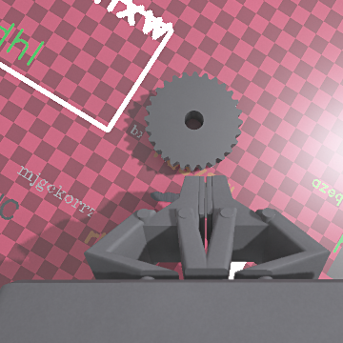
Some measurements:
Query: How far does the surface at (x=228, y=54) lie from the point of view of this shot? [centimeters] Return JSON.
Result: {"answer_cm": 17.8}
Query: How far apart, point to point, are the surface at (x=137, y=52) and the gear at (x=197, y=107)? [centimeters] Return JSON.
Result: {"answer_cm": 5.5}
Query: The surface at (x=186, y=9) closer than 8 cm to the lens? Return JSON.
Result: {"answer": false}
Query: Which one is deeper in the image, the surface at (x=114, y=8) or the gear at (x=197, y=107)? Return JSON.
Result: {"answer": "surface at (x=114, y=8)"}
